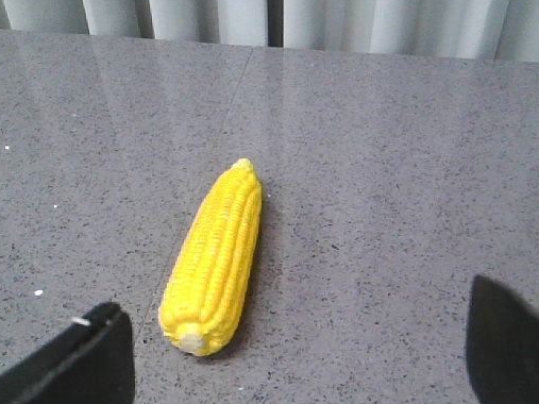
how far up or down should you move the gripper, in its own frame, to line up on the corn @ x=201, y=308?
98 mm down
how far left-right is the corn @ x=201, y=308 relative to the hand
57 mm left
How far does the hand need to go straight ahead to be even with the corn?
161 mm
